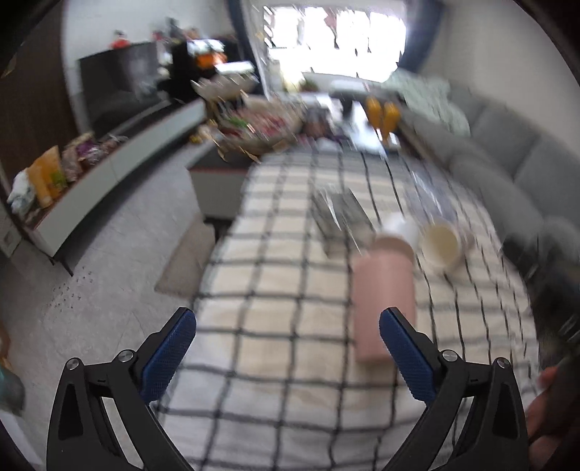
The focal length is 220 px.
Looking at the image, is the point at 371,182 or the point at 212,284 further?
the point at 371,182

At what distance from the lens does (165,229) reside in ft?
3.50

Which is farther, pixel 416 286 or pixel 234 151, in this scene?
pixel 234 151

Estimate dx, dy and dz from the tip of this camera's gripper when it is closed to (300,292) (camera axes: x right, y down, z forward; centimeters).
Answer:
(1.6, 2.2, 14.1)

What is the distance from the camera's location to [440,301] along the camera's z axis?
0.25 meters

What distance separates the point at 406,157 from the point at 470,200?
1.55 meters

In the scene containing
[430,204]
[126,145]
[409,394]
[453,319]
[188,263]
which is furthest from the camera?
[126,145]

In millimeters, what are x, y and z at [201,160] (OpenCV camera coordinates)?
(-306, -304, 709)

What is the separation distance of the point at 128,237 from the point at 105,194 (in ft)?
1.24

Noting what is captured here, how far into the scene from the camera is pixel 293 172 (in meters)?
0.46

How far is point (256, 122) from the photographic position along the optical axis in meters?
0.69

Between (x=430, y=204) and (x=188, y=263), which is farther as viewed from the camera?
(x=188, y=263)

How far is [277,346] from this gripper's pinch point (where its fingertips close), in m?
0.12

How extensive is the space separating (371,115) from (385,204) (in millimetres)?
1124

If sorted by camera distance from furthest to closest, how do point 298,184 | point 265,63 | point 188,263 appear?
point 265,63, point 188,263, point 298,184

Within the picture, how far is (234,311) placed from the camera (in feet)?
0.83

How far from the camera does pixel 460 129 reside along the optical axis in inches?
51.74

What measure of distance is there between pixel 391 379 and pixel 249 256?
0.792ft

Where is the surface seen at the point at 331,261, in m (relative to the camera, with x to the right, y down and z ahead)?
(0.062, 0.021, 0.304)

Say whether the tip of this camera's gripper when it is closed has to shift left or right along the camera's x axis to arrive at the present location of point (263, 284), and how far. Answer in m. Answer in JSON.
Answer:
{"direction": "left", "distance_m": 0.030}

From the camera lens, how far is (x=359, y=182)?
1.458 ft

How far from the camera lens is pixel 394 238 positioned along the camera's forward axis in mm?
254

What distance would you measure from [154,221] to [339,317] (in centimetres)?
121.9

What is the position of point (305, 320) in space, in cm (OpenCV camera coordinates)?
(2.1, 8.5, 24.6)

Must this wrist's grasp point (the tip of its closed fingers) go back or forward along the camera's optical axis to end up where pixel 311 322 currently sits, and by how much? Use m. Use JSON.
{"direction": "forward", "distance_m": 0.113}

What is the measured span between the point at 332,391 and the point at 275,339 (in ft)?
0.28

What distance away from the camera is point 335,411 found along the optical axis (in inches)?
6.85
